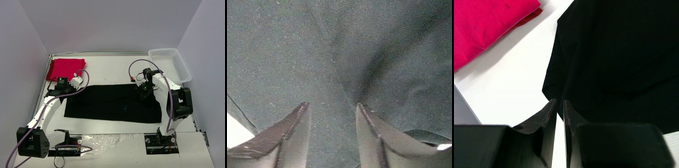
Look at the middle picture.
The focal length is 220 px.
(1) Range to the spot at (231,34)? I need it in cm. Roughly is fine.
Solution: About 18 centimeters
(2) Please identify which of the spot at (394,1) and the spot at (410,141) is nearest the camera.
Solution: The spot at (410,141)
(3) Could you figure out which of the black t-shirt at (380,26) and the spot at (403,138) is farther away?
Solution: The black t-shirt at (380,26)
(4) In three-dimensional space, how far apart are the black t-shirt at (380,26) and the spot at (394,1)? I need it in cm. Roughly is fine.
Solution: About 2 centimeters
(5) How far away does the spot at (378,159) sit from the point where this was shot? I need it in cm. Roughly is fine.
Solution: About 8 centimeters
